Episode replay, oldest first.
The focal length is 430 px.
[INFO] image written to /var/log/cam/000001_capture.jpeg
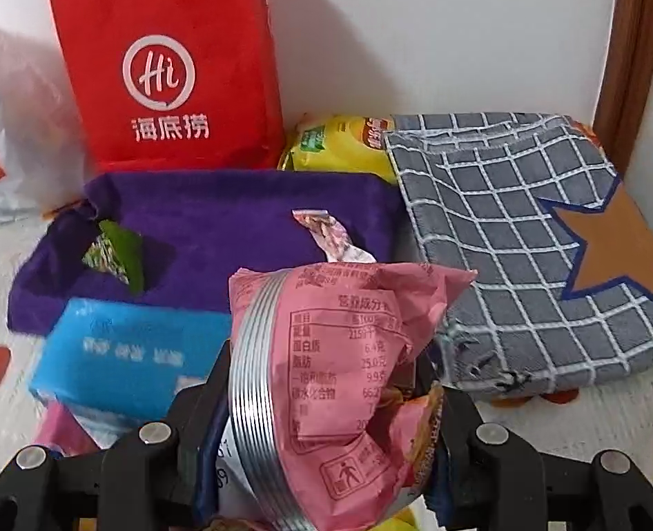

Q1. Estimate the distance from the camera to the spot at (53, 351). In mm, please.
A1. 252 mm

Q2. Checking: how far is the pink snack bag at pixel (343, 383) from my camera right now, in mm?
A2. 82 mm

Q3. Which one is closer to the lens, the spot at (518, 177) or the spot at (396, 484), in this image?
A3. the spot at (396, 484)

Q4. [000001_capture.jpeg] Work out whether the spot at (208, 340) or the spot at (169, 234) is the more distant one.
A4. the spot at (169, 234)

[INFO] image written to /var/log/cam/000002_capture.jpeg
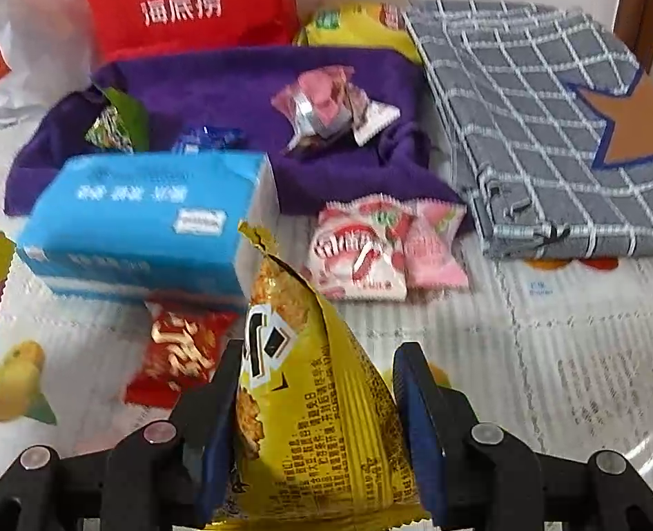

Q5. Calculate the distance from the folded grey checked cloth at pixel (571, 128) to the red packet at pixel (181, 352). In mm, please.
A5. 352 mm

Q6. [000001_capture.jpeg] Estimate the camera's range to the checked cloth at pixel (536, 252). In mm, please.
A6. 364 mm

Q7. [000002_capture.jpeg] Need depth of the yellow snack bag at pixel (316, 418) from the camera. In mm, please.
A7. 89 mm

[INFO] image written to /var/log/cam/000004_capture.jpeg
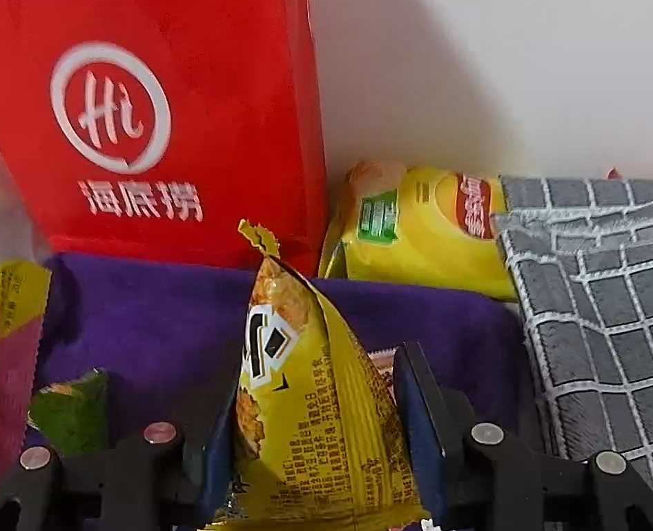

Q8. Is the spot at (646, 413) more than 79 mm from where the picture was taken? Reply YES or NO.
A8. YES

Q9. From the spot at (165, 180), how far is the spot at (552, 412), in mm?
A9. 254 mm

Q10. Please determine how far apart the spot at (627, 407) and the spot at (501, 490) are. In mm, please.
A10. 206 mm

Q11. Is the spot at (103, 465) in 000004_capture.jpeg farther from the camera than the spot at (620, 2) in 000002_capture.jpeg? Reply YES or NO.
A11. NO

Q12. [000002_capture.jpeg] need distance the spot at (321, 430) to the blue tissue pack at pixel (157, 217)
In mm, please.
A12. 168 mm

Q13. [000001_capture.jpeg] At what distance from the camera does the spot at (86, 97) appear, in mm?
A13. 397 mm

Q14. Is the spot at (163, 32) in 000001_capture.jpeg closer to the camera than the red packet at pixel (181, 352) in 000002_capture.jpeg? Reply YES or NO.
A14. NO

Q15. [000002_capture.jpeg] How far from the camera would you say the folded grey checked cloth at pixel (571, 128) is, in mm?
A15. 317 mm

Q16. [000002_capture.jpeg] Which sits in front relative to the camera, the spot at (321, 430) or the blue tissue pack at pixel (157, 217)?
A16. the spot at (321, 430)

